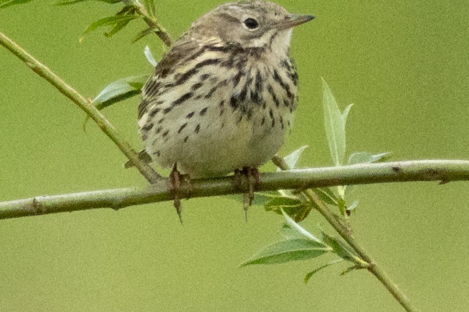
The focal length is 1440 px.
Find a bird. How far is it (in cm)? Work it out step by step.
Location: (222, 94)
Opposite edges: (175, 206), (274, 5)
Apparent size = √((274 - 175)² + (206 - 5)²) = 224 px
Actual size ≈ 8.3 cm
Distance from the camera = focal length · actual size / apparent size = 1440 · 8.3 / 224 = 53.4 cm
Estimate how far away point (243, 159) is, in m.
0.507
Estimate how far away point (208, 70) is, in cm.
53.8
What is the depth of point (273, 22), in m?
0.563
